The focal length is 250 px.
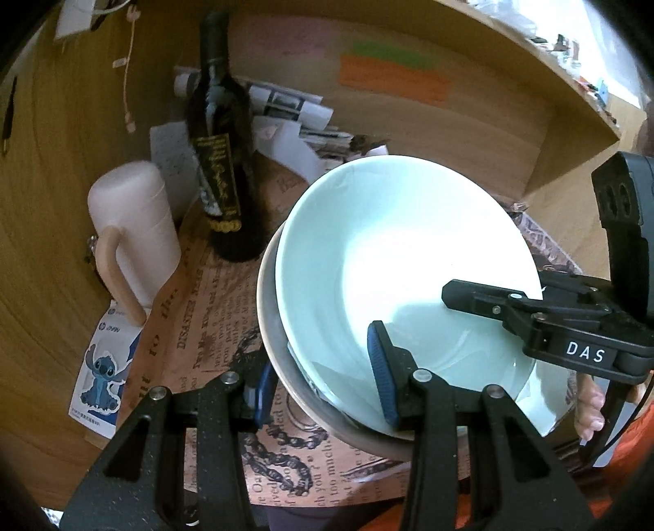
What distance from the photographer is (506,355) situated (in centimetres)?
11.0

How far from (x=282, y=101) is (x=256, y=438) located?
0.355 m

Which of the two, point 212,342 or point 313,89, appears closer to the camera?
point 212,342

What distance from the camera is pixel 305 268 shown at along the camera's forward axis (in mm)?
119

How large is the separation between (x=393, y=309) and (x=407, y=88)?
41.7 cm

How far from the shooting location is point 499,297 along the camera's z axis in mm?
114

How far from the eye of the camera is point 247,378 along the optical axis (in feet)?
0.250

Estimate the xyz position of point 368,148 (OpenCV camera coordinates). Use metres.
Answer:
(0.071, -0.189, 0.377)

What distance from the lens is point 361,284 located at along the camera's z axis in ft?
0.492

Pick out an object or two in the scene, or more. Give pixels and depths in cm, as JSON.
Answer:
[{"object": "grey bowl", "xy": [269, 326], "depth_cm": 9.3}, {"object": "pale green bowl", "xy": [400, 261], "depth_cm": 15.8}]

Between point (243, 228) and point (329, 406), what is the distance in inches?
9.24

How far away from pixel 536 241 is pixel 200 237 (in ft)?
2.287

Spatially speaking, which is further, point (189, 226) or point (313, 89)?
point (313, 89)

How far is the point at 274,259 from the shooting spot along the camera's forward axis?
0.368 feet

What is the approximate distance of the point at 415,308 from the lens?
149mm

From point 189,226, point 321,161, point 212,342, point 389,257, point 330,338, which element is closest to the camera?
point 330,338

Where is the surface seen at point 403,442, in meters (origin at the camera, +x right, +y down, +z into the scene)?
(0.029, 0.068, 0.074)

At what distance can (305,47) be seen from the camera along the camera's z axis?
0.301 m
